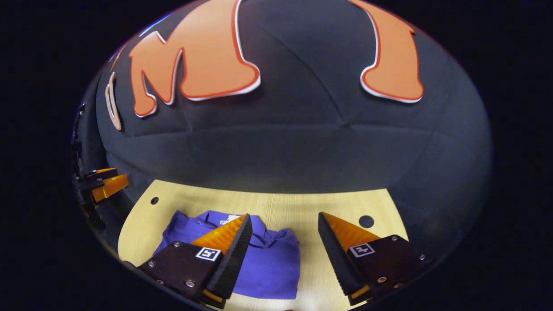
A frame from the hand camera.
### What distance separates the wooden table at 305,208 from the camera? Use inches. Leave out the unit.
15.8

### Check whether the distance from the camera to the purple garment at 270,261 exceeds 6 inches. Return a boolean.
True

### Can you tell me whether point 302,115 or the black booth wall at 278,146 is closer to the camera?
point 302,115

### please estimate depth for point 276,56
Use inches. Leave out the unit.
6.1

